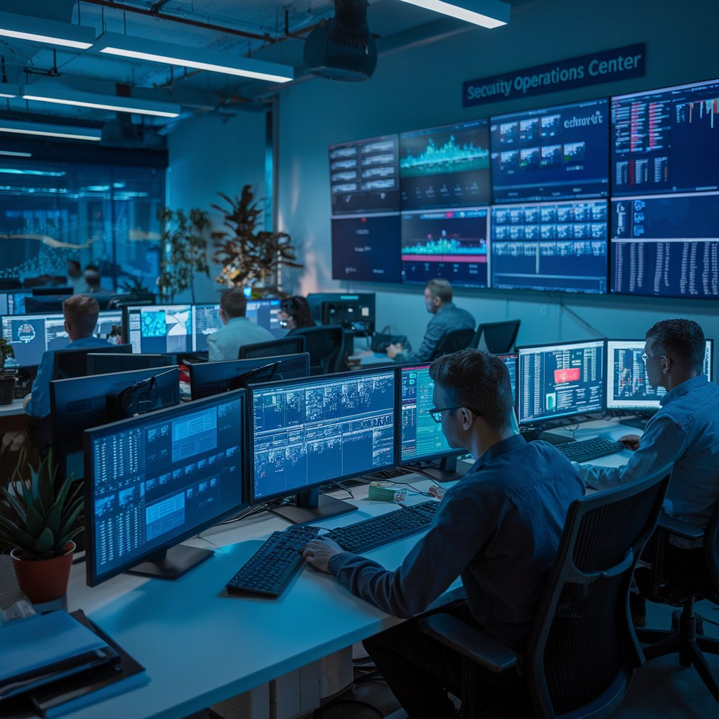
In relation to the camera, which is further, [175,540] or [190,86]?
[190,86]

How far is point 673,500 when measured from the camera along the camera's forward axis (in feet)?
8.50

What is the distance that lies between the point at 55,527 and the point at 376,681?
4.89 feet

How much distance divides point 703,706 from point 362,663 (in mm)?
1186

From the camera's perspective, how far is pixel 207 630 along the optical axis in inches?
64.6

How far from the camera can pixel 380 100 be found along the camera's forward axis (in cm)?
669

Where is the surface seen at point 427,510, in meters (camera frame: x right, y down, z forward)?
(0.21, 0.47, 2.36)

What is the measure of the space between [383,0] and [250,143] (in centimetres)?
357

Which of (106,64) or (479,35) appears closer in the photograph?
(479,35)

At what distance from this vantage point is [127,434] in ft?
5.49

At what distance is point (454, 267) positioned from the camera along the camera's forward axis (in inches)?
233

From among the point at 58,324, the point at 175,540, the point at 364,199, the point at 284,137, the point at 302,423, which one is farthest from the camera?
the point at 284,137

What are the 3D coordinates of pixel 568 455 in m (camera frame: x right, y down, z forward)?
(0.84, 0.38, 3.01)

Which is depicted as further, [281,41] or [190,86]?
[190,86]

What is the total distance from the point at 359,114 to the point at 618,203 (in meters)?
3.08

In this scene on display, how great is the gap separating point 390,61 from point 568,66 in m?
2.03

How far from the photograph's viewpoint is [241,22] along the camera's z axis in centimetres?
678

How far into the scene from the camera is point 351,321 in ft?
19.8

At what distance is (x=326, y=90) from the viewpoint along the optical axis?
7.36m

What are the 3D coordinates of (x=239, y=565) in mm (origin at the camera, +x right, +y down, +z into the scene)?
(-317, 546, 1986)

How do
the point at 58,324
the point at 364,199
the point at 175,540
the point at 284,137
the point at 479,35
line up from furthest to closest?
the point at 284,137 > the point at 364,199 > the point at 479,35 > the point at 58,324 > the point at 175,540

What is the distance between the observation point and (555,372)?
3.28 m

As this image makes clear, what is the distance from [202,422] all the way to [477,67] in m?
4.65
